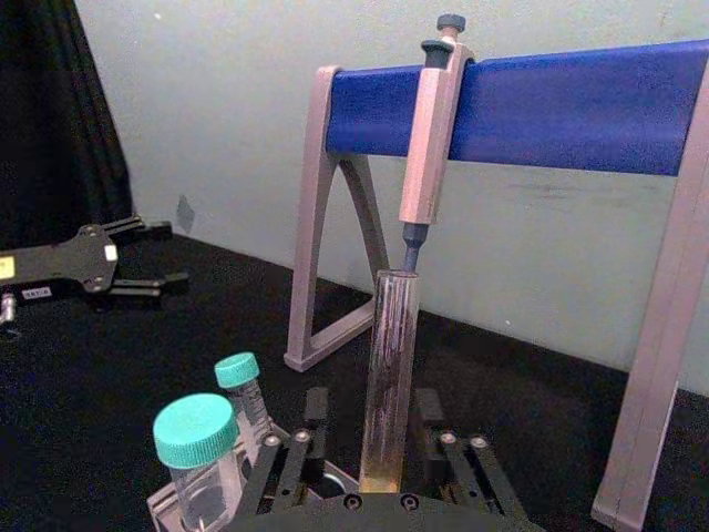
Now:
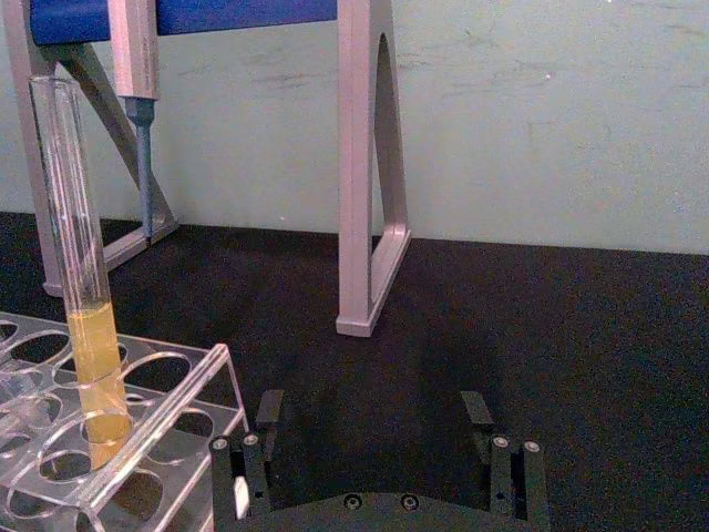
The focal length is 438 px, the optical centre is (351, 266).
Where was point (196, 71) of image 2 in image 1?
[451, 168]
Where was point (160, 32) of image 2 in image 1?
[447, 157]
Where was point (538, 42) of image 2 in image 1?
out of view
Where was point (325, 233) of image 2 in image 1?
[558, 352]
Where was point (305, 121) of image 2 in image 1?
[561, 234]
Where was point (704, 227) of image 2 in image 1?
out of view
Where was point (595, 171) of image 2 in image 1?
out of view
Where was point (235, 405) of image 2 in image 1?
out of view
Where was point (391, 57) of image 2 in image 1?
out of view
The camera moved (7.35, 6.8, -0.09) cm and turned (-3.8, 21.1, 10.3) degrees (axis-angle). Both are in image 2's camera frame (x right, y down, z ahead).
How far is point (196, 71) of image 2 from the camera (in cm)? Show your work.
Same point in image 1: (451, 168)
Lens distortion: small
Corrected for the turn = (451, 168) rotated by (3.8, -21.1, -10.3) degrees = (267, 136)
Shift in x = 267 - 196 = 71 px
Pixels from centre = 267 - 351 = -84 px
Depth = (focal length * move right - pixels from centre * move ahead) / shift = (438 * 7.35 - (-84) * (-0.09)) / 71 = (3219.3 - 7.56) / 71 = 3211.74 / 71 = 45.2 cm
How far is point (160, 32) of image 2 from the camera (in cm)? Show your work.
Same point in image 1: (447, 157)
Lens distortion: small
Corrected for the turn = (447, 157) rotated by (3.8, -21.1, -10.3) degrees = (261, 125)
Shift in x = 261 - 160 = 101 px
Pixels from centre = 261 - 351 = -90 px
Depth = (focal length * move right - pixels from centre * move ahead) / shift = (438 * 7.35 - (-90) * (-0.09)) / 101 = (3219.3 - 8.1) / 101 = 3211.2 / 101 = 31.8 cm
